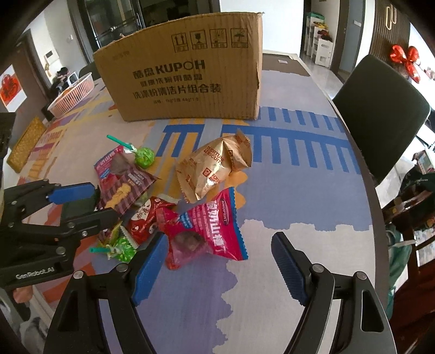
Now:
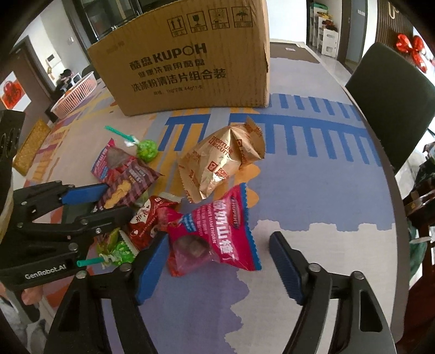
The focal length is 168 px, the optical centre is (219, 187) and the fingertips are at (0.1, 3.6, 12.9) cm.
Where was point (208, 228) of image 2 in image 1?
[203, 224]
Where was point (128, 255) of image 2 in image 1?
[129, 248]
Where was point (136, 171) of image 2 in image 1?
[134, 175]
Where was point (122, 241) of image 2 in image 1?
[123, 236]
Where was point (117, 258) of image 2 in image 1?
[120, 251]
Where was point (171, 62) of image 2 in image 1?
[172, 75]
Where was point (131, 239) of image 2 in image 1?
[131, 235]
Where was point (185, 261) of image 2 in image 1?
[181, 255]
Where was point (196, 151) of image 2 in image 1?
[192, 158]
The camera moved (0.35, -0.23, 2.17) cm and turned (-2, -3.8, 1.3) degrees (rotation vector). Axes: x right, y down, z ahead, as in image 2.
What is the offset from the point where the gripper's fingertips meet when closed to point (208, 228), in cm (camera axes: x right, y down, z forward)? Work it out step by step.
Same point in image 1: (203, 224)
Lens distortion: small
Corrected for the turn = (203, 224) rotated by (2, 3.8, -1.3) degrees = (215, 218)
Shift in y = 218 − 228 = -10 px
Pixels from centre = 218 − 187 = 31 px
Depth = (focal length × move down − pixels from centre × move ahead) / shift = (168 × (-0.23) − 31 × 2.17) / (-10) = (-38.64 − 67.27) / (-10) = -105.91 / (-10) = 10.6 cm
Right of the camera = (x − centre x) × depth / focal length = (208 − 219) × 10.6 / 168 = -0.7 cm
Down from the camera = (y − centre y) × depth / focal length = (228 − 187) × 10.6 / 168 = 2.6 cm
From the fingertips = (right, down, depth) − fingertips = (-0.7, 2.6, 10.6) − (0.1, 3.6, 12.9) = (-0.8, -1.0, -2.3) cm
Would closing now pinch that exact spot? maybe
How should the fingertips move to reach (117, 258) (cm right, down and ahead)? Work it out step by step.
Same point in image 1: (120, 251)
Lens distortion: noticeable, but triangulation still works here
Corrected for the turn = (120, 251) rotated by (2, 3.8, -1.3) degrees = (137, 244)
Shift in x = 137 − 117 = 20 px
Pixels from centre = 137 − 219 = -82 px
Depth = (focal length × move right − pixels from centre × move ahead) / shift = (168 × 0.35 − (-82) × 2.17) / 20 = (58.8 − (-177.94)) / 20 = 236.74 / 20 = 11.8 cm
Right of the camera ≈ -9.0 cm
Down from the camera ≈ 6.3 cm
From the fingertips = (right, down, depth) − fingertips = (-9.0, 6.3, 11.8) − (0.1, 3.6, 12.9) = (-9.1, 2.7, -1.1) cm
Would closing now pinch that exact spot? no
